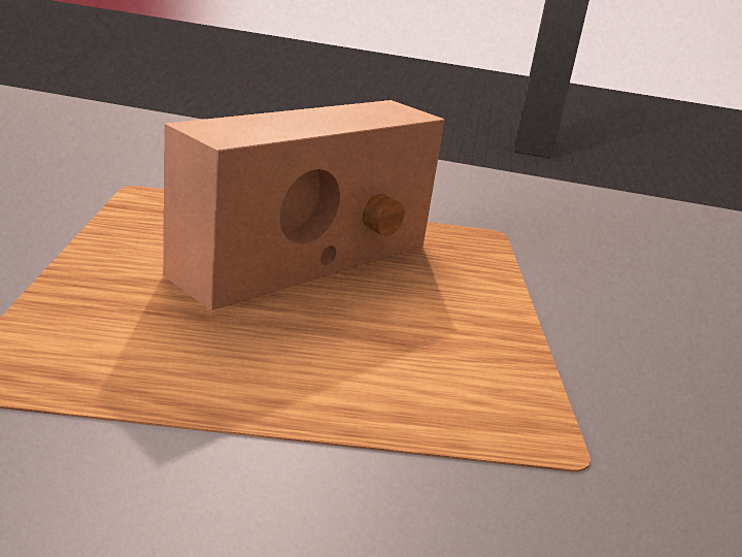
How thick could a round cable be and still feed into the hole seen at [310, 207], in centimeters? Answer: 4.1
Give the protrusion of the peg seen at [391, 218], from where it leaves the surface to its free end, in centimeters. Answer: 1.2
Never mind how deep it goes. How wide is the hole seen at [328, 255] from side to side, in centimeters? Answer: 1.2
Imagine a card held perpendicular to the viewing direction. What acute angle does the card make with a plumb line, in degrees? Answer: 26
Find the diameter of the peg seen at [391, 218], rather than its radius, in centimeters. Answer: 2.1
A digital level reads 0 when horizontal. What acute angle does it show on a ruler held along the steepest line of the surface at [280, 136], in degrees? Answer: 1
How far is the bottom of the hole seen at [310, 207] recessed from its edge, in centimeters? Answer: 1.6
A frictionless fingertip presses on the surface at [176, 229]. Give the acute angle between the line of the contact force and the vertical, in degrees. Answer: 90
